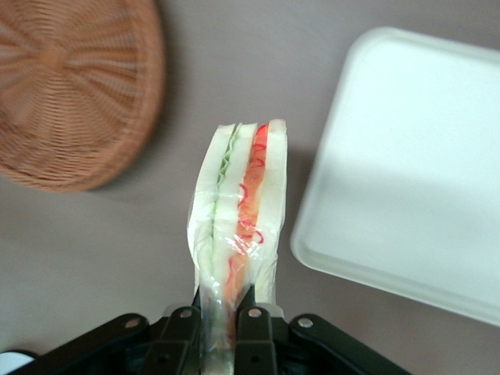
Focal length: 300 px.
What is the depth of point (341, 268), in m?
0.371
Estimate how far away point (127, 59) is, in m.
0.325
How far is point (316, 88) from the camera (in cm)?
31.8
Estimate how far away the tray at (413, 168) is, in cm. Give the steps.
Physical size ≈ 27.6 cm
Edge pixels: (392, 292), (467, 45)
Size in the image = √((467 - 392)² + (292 - 45)²) = 258 px
Distance from the camera = focal length · physical size / size in the image = 300 · 27.6 / 258 = 32.1 cm
